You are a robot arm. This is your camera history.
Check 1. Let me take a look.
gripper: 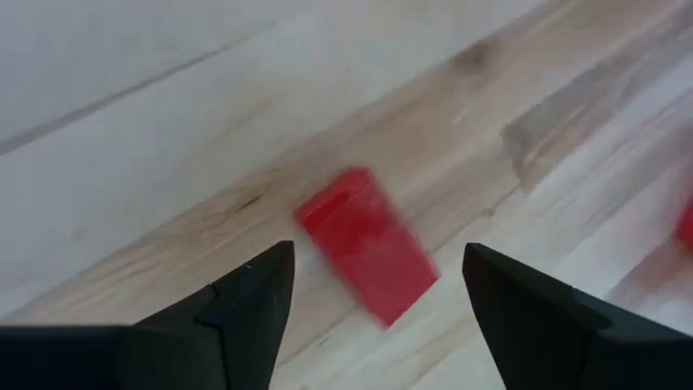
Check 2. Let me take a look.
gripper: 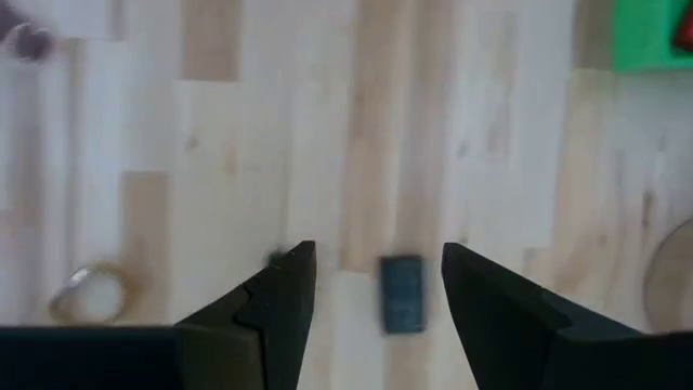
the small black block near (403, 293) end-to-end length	0.062m.
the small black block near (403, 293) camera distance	0.278m.
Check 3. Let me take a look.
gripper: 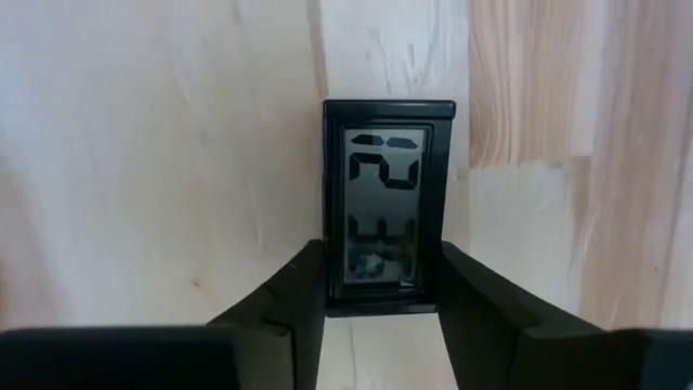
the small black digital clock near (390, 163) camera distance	0.098m.
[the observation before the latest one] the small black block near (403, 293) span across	0.035m.
